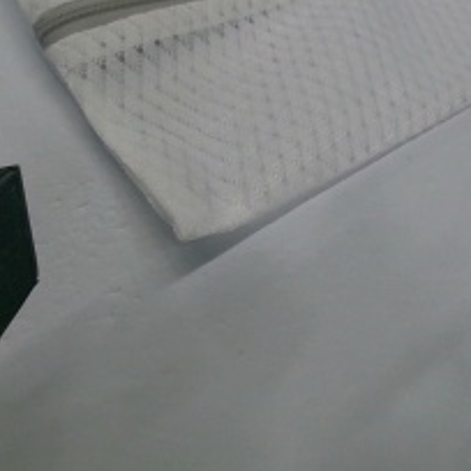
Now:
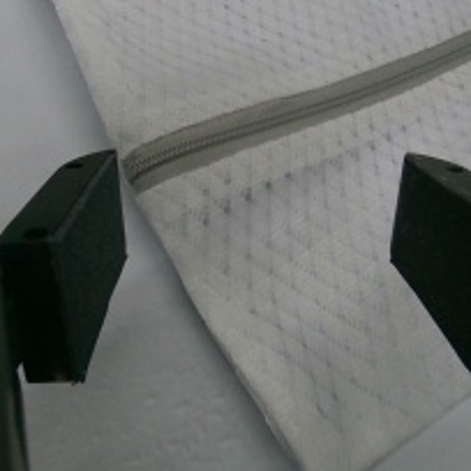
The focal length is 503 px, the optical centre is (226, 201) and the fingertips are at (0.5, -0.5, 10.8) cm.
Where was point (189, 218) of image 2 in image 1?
[88, 64]
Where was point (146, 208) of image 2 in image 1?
[53, 58]
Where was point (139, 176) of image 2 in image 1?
[46, 34]
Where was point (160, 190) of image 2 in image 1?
[64, 43]
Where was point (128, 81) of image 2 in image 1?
out of view
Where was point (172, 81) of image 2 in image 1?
out of view
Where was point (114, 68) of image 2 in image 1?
out of view
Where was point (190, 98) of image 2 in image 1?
out of view
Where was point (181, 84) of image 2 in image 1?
out of view
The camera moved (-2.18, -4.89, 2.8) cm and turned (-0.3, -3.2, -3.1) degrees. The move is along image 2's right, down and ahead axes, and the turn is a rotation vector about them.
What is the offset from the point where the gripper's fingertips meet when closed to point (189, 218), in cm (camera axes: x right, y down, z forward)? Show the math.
Match in image 1: (88, 64)
Lens distortion: small
Without the rotation = (88, 64) rotated by (0.3, 3.2, 3.1) degrees = (125, 57)
Disparity in y = 57 - 218 = -161 px
Pixels from centre = 57 - 201 = -144 px
Depth = (focal length * move down - pixels from centre * move ahead) / disparity = (503 * (-4.89) - (-144) * 2.8) / (-161) = (-2459.67 - (-403.2)) / (-161) = -2056.47 / (-161) = 12.8 cm
Right of the camera = (x - centre x) * depth / focal length = (189 - 226) * 12.8 / 503 = -0.9 cm
Down from the camera = (y - centre y) * depth / focal length = (218 - 201) * 12.8 / 503 = 0.4 cm
Offset = (right, down, depth) - fingertips = (-0.9, 0.4, 12.8) - (0.5, -0.5, 10.8) = (-1.4, 0.9, 2.0) cm
Between the fingers? no
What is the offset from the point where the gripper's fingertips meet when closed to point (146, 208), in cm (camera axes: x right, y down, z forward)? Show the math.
Match in image 1: (53, 58)
Lens distortion: small
Without the rotation = (53, 58) rotated by (0.3, 3.2, 3.1) degrees = (91, 49)
Disparity in y = 49 - 208 = -159 px
Pixels from centre = 49 - 201 = -152 px
Depth = (focal length * move down - pixels from centre * move ahead) / disparity = (503 * (-4.89) - (-152) * 2.8) / (-159) = (-2459.67 - (-425.6)) / (-159) = -2034.07 / (-159) = 12.8 cm
Right of the camera = (x - centre x) * depth / focal length = (146 - 226) * 12.8 / 503 = -2.0 cm
Down from the camera = (y - centre y) * depth / focal length = (208 - 201) * 12.8 / 503 = 0.2 cm
Offset = (right, down, depth) - fingertips = (-2.0, 0.2, 12.8) - (0.5, -0.5, 10.8) = (-2.5, 0.7, 2.0) cm
Between the fingers? no
